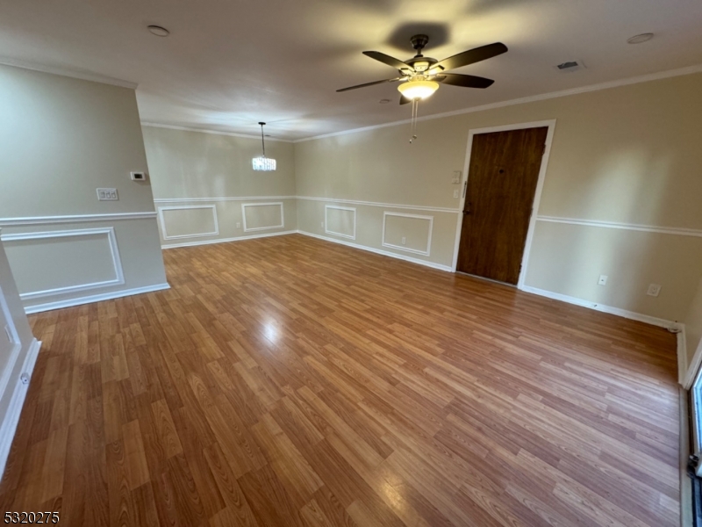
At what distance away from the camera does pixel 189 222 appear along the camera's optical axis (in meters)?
5.60

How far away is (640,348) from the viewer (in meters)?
2.35

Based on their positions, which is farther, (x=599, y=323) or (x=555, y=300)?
(x=555, y=300)

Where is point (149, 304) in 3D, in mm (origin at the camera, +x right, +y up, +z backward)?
(-2243, -454, -3025)

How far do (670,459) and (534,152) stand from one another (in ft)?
9.91

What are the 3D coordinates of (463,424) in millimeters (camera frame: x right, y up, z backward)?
(655, -935, -1577)

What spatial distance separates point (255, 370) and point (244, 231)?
4.97 meters

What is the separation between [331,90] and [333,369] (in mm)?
2866

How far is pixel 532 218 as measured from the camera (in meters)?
3.37

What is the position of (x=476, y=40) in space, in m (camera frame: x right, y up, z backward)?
(0.90, 1.59, -1.94)

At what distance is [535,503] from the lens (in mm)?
1188

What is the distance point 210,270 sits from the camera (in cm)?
415

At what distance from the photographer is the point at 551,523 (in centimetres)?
112

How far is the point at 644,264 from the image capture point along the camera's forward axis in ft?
8.89

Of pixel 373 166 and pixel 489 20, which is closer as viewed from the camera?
pixel 489 20

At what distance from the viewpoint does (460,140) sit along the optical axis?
12.6ft

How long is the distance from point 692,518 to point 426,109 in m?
4.13

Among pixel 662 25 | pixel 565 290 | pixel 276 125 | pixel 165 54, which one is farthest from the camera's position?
pixel 276 125

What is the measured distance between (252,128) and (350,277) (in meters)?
3.64

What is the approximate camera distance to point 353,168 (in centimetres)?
548

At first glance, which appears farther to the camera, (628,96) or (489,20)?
(628,96)

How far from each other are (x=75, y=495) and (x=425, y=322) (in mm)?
2519

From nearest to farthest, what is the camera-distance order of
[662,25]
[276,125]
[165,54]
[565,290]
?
[662,25]
[165,54]
[565,290]
[276,125]
